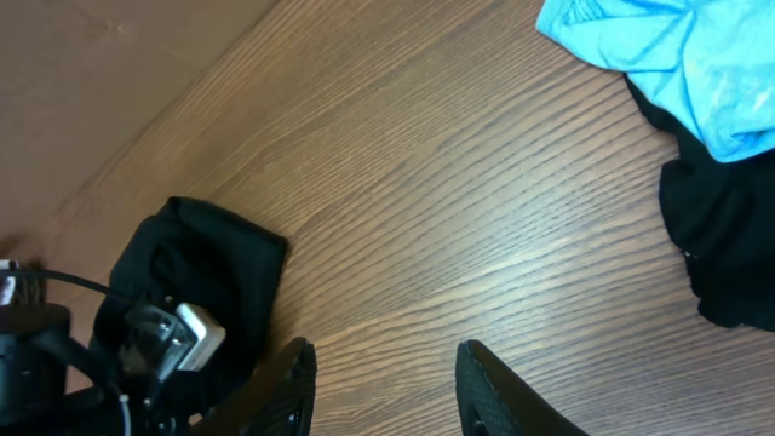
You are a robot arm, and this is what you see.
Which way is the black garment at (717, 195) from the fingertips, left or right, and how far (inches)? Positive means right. 7.9
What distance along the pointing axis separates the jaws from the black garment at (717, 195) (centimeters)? 14.8
